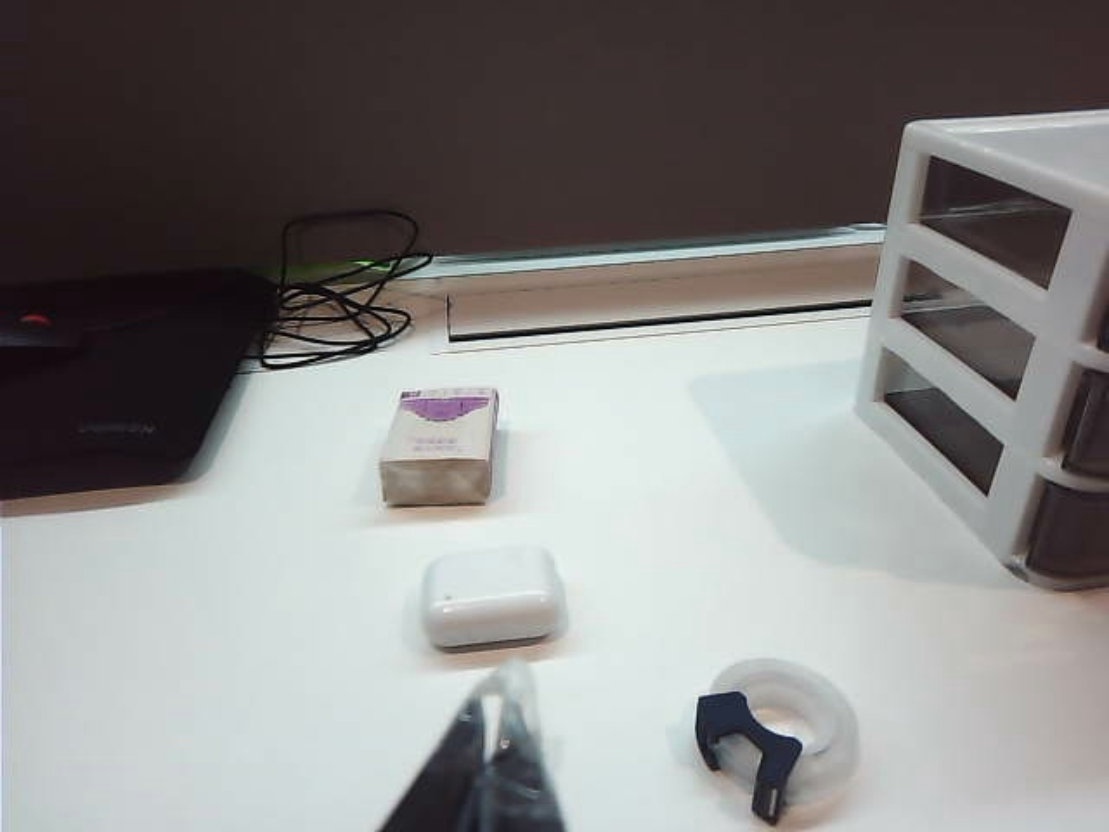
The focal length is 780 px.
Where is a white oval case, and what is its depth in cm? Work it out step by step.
Position in the image: (492, 595)
Edges: (422, 606), (563, 590)
Span in the image = sqrt((563 - 422)**2 + (606 - 590)**2) = 142 px
Real span ~ 5.5 cm
Distance from the camera = focal length * real span / span in the image = 780 * 5.5 / 142 = 30.2 cm
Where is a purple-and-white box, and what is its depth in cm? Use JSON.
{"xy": [441, 444], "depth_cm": 38.6}
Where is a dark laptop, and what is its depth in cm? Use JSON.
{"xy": [104, 373], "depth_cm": 47.2}
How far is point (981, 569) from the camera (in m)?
0.341
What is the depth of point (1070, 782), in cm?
25.2
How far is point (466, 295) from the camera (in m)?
0.636
